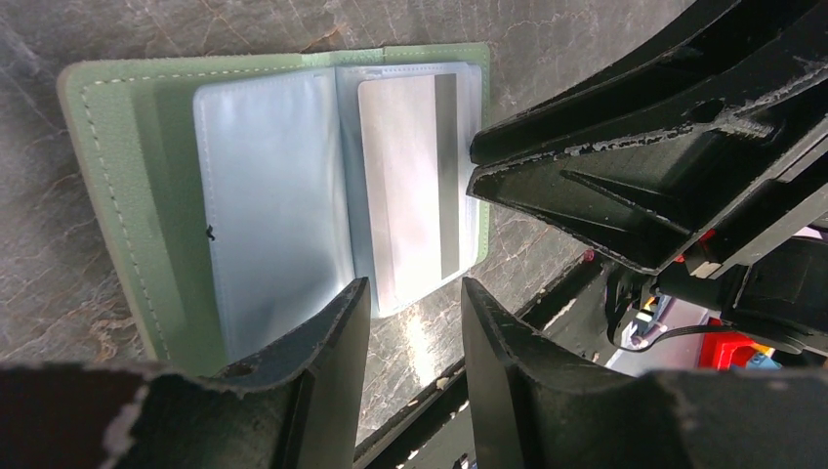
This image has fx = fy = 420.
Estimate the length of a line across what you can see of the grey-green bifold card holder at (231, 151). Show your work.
True span ≈ 13.8 cm
Edges: (99, 220), (477, 201)
Span in the image = √((477 − 99)² + (220 − 201)²) = 378 px
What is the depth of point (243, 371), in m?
0.072
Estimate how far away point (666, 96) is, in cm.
15.0
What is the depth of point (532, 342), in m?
0.089
